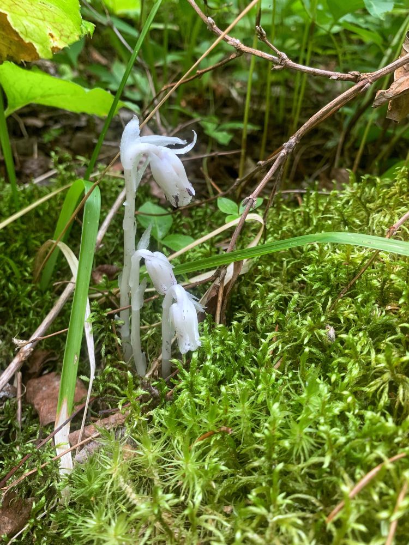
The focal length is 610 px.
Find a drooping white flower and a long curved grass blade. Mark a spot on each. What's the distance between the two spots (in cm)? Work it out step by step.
Drooping white flower: pixel (158, 161), depth ≈ 27.1 cm
Long curved grass blade: pixel (78, 302), depth ≈ 28.7 cm
Gap in the image plane ≈ 7.5 cm
Depth gap = 28.7 − 27.1 = 1.6 cm
Total distance = √(gap in the image plane² + depth gap²) = √(7.5² + 1.6²) = 7.7 cm
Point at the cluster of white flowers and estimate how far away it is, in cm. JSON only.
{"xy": [154, 262], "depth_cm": 27.7}
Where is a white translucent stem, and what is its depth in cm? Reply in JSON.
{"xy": [129, 250], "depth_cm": 29.2}
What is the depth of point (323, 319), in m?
0.29
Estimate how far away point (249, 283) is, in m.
0.34
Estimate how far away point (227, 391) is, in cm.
27.8
